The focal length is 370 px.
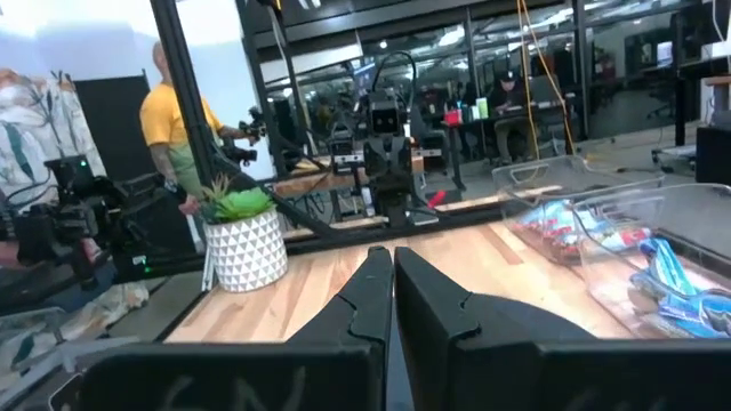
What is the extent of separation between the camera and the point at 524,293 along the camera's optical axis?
47.4cm

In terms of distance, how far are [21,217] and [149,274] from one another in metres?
0.264

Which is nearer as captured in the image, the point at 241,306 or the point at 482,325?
the point at 482,325

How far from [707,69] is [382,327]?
4670mm

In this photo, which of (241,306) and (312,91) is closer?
(241,306)

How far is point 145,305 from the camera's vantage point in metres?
2.847

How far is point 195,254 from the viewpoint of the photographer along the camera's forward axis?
0.848 m

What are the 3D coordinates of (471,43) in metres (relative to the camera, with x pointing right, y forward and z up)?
(1.362, 4.691, 2.007)

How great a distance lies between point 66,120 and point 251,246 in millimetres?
2895

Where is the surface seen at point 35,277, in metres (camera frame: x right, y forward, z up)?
(-1.583, 1.777, -0.366)

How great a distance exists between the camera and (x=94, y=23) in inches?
112.66

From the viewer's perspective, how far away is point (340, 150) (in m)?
0.615

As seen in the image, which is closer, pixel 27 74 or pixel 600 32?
pixel 27 74

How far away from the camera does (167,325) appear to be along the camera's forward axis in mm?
573

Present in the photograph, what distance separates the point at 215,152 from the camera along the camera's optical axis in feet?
2.426

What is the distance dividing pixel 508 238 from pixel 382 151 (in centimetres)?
27.5

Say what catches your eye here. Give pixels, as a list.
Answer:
- yellow shirt [171, 126]

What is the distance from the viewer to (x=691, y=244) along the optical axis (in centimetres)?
48.4
